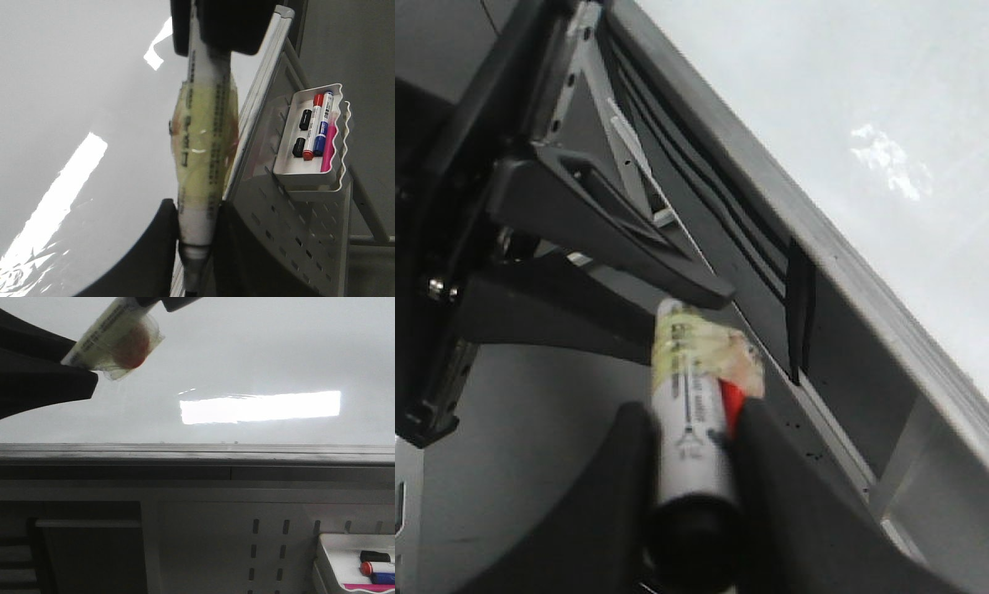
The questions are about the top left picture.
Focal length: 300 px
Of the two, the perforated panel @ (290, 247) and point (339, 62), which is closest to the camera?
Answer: perforated panel @ (290, 247)
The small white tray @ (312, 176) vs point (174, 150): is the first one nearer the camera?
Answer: no
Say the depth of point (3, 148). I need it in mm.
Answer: 267
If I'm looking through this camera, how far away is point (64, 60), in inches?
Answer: 13.4
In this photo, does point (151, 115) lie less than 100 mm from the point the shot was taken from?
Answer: no
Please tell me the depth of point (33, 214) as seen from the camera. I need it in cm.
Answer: 23.9
